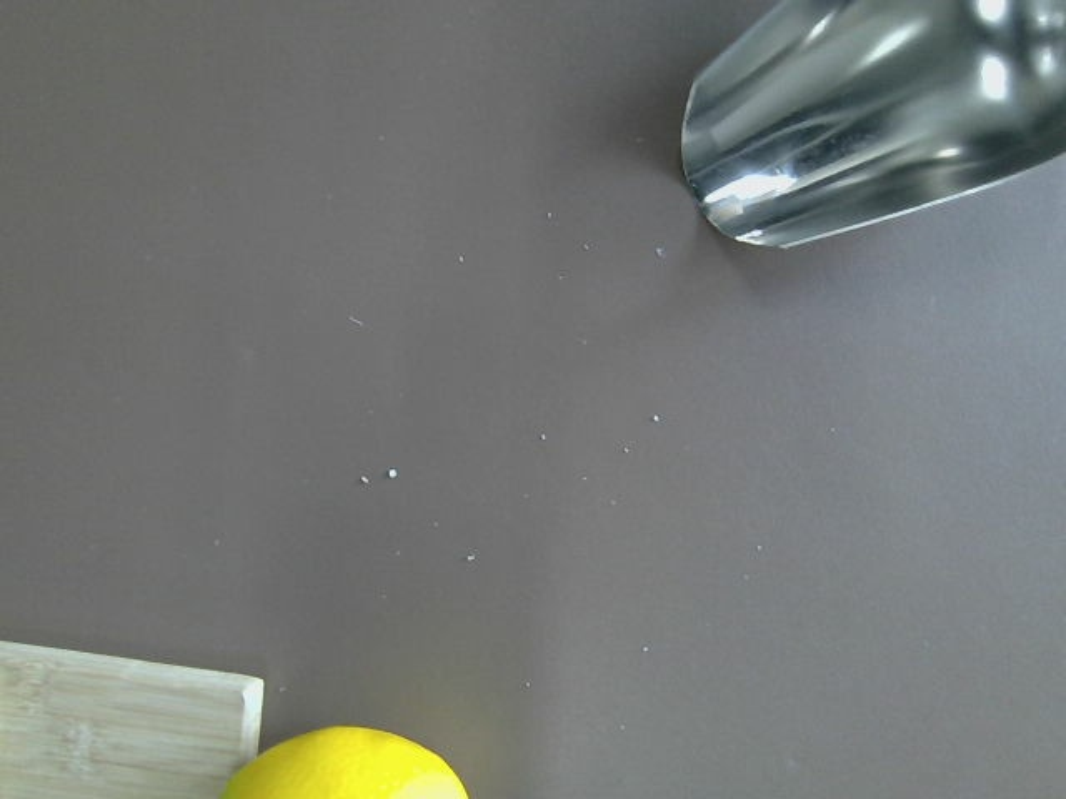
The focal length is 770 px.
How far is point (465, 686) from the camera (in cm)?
29.8
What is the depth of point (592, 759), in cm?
29.5
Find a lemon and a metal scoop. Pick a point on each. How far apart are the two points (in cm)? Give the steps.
Lemon: at (347, 764), depth ≈ 25.8 cm
Metal scoop: at (883, 109), depth ≈ 27.0 cm
Gap in the image plane ≈ 29.1 cm
Depth gap = 27.0 − 25.8 = 1.2 cm
Total distance = √(gap in the image plane² + depth gap²) = √(29.1² + 1.2²) = 29.1 cm
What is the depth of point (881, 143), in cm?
27.0
